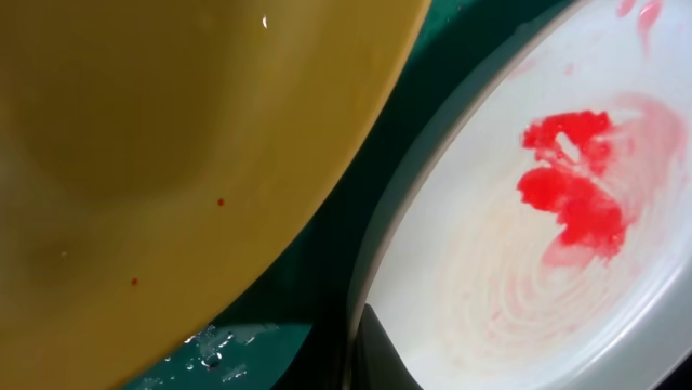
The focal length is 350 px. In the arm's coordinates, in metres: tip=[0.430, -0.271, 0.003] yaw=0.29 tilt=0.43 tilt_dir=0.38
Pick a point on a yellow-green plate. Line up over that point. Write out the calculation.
Yellow-green plate: at (190, 107)
Spot straight below the gripper: (341, 316)
Error right in the picture ~ -0.029 m
Error up in the picture ~ 0.058 m
Picture right, in the arm's axes = (cos(yaw), sin(yaw)) = (cos(0.29), sin(0.29)) = (0.958, 0.286)
Picture up, in the arm's axes = (-sin(yaw), cos(yaw)) = (-0.286, 0.958)
Move = error right * picture right + error up * picture up = -0.029 * (0.958, 0.286) + 0.058 * (-0.286, 0.958) = (-0.044, 0.047) m
Target = tip + move = (0.430, -0.271) + (-0.044, 0.047) = (0.386, -0.224) m
Length of the move = sqrt((-0.044)**2 + 0.047**2) = 0.064 m
Lined up before the move (within 0.02 m)? 0.064 >= 0.02, so no
